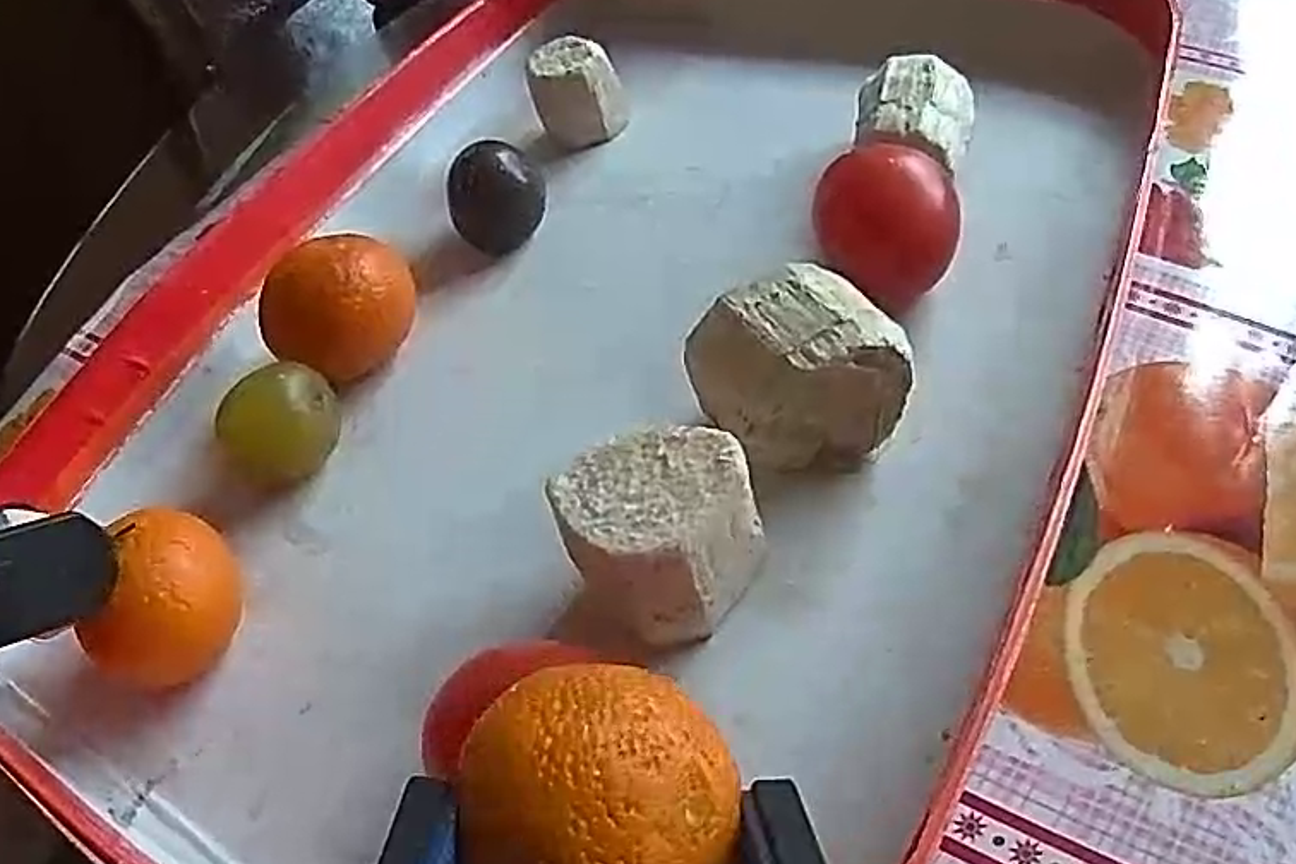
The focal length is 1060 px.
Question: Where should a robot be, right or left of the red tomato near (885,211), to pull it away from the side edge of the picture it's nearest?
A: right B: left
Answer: B

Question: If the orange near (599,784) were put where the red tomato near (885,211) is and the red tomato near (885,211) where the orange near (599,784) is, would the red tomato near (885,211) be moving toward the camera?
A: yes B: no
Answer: A

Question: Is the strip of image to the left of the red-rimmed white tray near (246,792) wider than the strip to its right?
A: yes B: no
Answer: B

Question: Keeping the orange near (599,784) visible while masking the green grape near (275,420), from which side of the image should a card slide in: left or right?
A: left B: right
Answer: A

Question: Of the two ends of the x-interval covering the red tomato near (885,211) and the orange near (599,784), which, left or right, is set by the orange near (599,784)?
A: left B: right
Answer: A

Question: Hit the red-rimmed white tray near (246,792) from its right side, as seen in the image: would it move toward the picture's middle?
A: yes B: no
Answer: B

